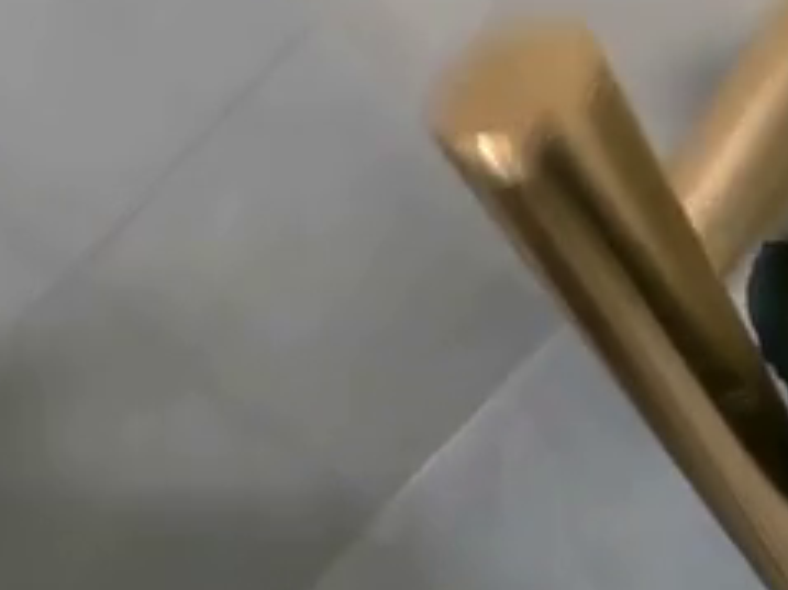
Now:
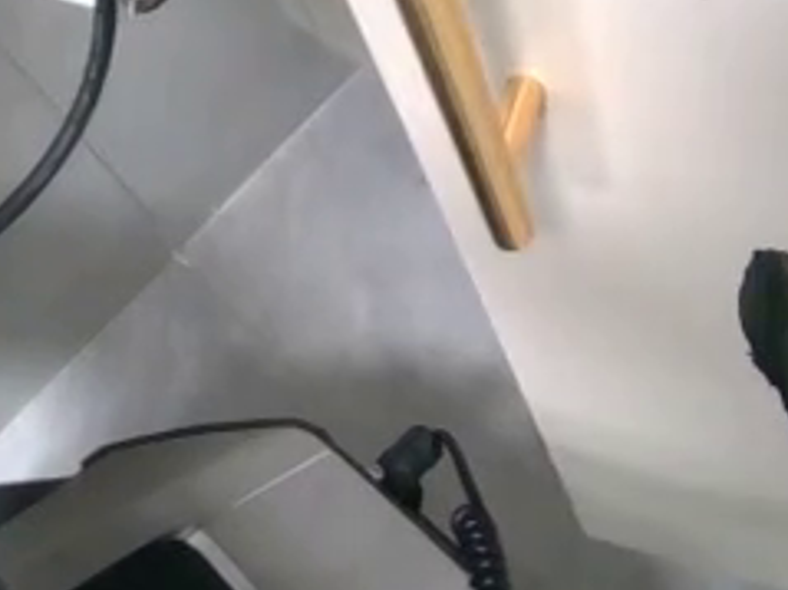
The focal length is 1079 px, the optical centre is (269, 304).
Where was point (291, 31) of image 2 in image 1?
[498, 290]
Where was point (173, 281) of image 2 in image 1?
[362, 560]
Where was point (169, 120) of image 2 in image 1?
[353, 396]
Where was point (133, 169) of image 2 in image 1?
[313, 450]
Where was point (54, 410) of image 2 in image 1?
out of view
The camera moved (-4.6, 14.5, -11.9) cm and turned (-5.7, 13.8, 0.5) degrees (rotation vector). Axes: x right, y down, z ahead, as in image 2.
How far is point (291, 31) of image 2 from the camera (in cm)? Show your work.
In image 1: (498, 290)
Lens distortion: small
Without the rotation = (498, 290) rotated by (5.7, -13.8, -0.5) degrees = (235, 182)
Shift in y = 182 - 31 = 151 px
Pixels from centre = 182 - 304 = -122 px
Depth = (focal length · move down - pixels from centre · move ahead) / shift = (1079 · 14.5 - (-122) · (-11.9)) / 151 = (15645.5 - 1451.8) / 151 = 14193.7 / 151 = 94.0 cm
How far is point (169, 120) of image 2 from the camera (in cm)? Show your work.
In image 1: (353, 396)
Lens distortion: small
Without the rotation = (353, 396) rotated by (5.7, -13.8, -0.5) degrees = (92, 289)
Shift in y = 289 - 120 = 169 px
Pixels from centre = 289 - 304 = -15 px
Depth = (focal length · move down - pixels from centre · move ahead) / shift = (1079 · 14.5 - (-15) · (-11.9)) / 169 = (15645.5 - 178.5) / 169 = 15467 / 169 = 91.5 cm
